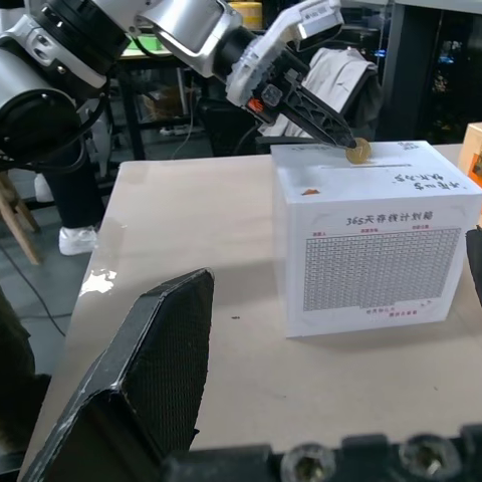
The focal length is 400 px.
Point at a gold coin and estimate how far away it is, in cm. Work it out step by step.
Position in the image: (357, 152)
Edge pixels: (351, 162), (368, 141)
Size in pixels = sqrt((368 - 351)^2 + (162 - 141)^2) = 27 px
Real size ≈ 2.6 cm
Depth = focal length * real size / size in pixels = 400 * 2.6 / 27 = 38.5 cm
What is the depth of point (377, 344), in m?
0.383
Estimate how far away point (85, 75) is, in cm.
31.3
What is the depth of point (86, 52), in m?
0.303
